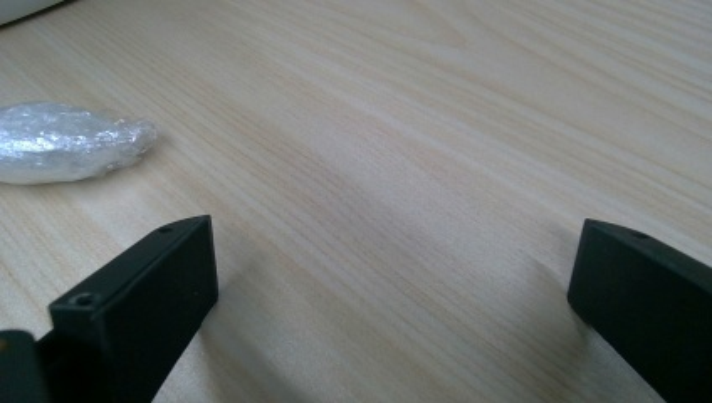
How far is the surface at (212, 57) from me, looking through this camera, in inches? 5.4 in
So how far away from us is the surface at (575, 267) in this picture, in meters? 0.081 m
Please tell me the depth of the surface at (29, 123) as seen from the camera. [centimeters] 10.3 cm
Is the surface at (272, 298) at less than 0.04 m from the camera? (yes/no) No
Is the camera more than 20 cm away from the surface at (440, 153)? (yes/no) No
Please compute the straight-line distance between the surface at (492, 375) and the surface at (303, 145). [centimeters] 8.3 cm
